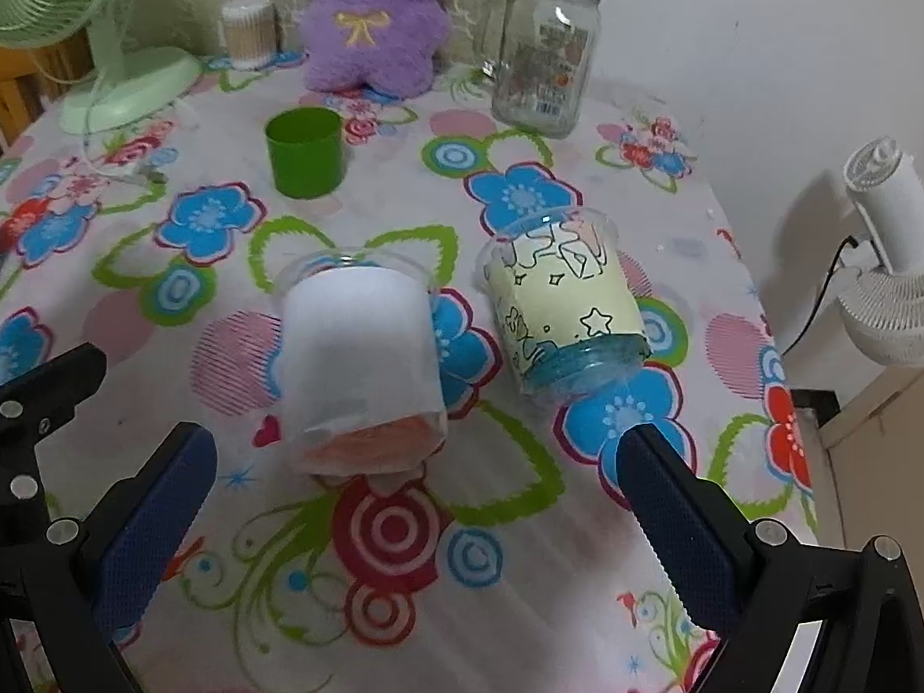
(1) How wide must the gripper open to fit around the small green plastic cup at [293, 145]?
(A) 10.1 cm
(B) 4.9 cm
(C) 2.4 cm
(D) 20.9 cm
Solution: B
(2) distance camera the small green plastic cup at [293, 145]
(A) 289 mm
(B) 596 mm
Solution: A
